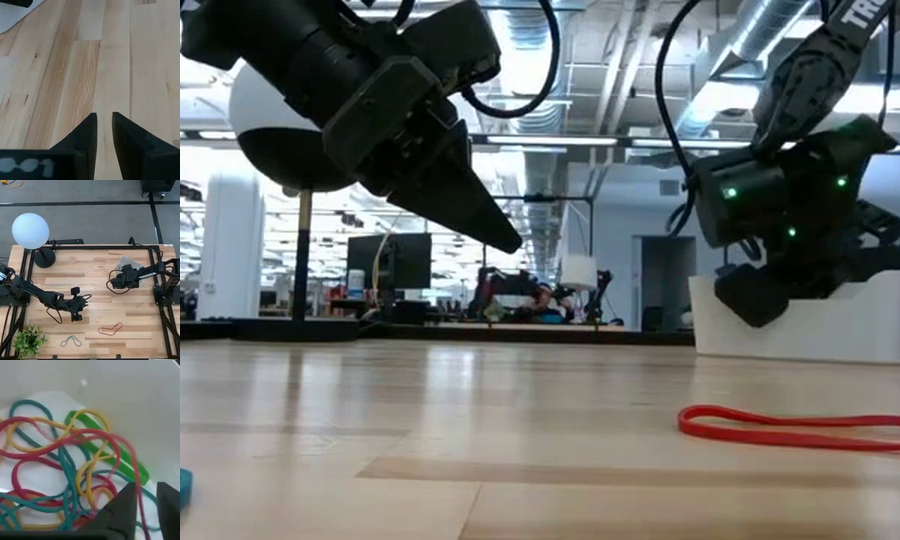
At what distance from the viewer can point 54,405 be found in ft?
0.535

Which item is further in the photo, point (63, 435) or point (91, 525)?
point (63, 435)

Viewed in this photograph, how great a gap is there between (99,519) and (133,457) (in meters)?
0.106

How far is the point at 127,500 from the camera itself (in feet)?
0.262

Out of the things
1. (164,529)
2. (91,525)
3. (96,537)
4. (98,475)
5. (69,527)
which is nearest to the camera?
(96,537)

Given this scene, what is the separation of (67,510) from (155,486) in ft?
0.247

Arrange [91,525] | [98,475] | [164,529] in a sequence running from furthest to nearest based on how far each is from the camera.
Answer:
[98,475] → [164,529] → [91,525]

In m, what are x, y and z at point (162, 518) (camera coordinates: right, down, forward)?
(0.033, 0.031, 0.088)

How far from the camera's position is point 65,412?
16.4 cm

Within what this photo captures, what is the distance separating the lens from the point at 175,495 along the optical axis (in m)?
0.082

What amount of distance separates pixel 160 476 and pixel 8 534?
0.471 ft

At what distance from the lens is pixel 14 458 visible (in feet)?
0.448

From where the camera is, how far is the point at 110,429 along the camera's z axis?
17.1cm

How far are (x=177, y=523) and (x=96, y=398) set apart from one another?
0.124 meters

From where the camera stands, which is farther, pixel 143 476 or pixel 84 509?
pixel 143 476

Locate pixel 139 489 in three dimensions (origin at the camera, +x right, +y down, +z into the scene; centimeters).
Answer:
(3.9, 3.0, 15.5)

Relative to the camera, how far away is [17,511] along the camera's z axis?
4.94 inches

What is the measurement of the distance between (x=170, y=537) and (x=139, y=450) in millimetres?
96

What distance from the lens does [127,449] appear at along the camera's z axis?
0.549 ft

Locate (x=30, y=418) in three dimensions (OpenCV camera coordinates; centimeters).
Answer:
(-4.0, -2.2, 15.1)

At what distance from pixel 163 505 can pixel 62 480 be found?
0.242ft

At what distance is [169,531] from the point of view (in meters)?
0.079
